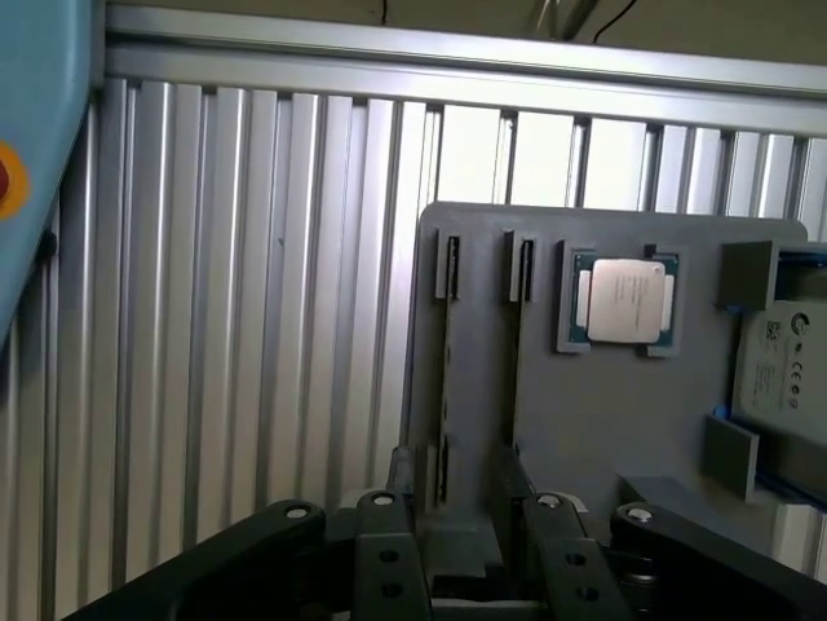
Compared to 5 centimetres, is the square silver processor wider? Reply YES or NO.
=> NO
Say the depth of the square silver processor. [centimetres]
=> approximately 25.6 centimetres
